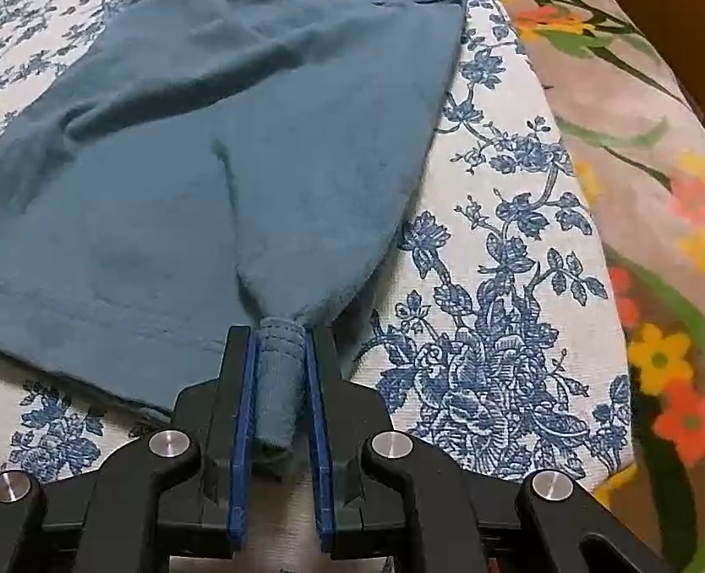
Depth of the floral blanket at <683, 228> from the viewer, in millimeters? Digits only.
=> 532
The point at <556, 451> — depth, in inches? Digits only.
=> 5.6
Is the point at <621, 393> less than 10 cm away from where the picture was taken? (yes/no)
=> No.
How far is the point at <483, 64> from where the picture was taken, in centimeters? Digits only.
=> 27.2
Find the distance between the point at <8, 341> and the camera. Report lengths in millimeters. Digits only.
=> 161
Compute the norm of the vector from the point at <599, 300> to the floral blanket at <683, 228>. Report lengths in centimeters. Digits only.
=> 46.7
